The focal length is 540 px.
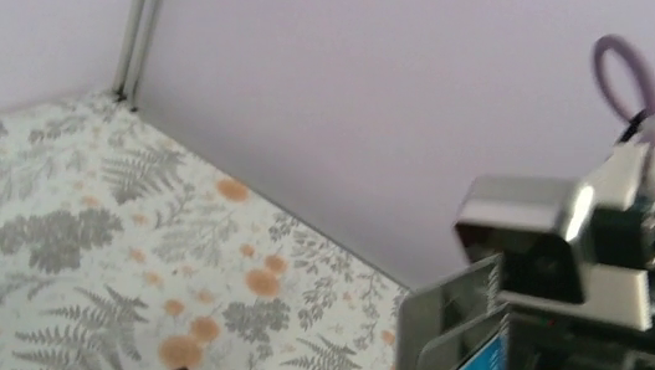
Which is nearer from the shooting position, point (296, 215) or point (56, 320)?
point (56, 320)

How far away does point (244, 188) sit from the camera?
30.23 inches

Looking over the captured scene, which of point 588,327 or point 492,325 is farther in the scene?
point 588,327

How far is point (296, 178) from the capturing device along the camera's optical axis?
82.0 cm

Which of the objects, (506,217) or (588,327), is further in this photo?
(588,327)

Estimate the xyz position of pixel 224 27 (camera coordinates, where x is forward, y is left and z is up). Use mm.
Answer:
(780, 148, 223)

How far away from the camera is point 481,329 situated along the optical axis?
0.139 meters

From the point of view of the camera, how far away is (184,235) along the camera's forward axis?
25.13 inches

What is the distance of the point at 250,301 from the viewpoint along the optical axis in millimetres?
594

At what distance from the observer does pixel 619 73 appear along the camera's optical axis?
2.018ft

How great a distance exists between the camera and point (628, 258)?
6.89 inches

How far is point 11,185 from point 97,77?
0.914 feet

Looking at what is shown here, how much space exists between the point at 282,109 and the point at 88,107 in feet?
0.904

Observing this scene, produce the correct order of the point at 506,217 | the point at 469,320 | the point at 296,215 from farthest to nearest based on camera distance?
the point at 296,215 → the point at 506,217 → the point at 469,320

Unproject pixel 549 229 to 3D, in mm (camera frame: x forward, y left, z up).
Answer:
(168, -70, -14)

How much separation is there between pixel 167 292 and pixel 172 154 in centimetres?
26.3

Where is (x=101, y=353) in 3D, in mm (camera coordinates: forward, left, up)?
(468, 201, -150)

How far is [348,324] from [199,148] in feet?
1.319

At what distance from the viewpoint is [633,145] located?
189mm

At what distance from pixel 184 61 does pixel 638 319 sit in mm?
752

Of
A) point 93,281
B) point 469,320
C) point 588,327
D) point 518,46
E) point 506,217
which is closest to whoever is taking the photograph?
point 469,320

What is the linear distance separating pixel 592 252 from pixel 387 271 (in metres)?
0.647

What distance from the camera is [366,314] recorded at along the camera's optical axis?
2.144 feet
